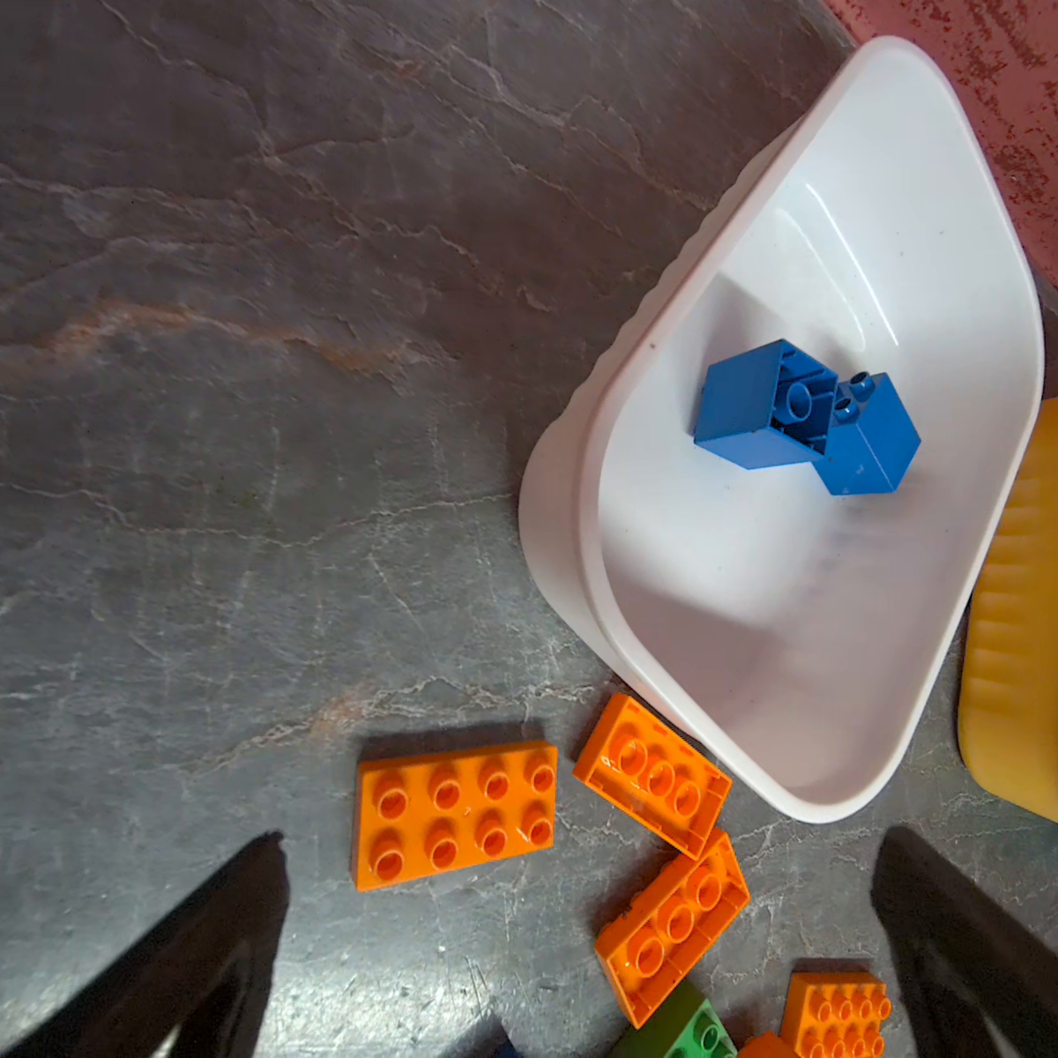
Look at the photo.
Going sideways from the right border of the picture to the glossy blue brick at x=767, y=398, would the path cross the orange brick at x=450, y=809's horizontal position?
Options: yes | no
no

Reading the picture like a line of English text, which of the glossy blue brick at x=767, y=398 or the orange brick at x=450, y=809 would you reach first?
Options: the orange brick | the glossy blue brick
the orange brick

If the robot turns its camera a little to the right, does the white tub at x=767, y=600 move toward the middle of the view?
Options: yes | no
yes

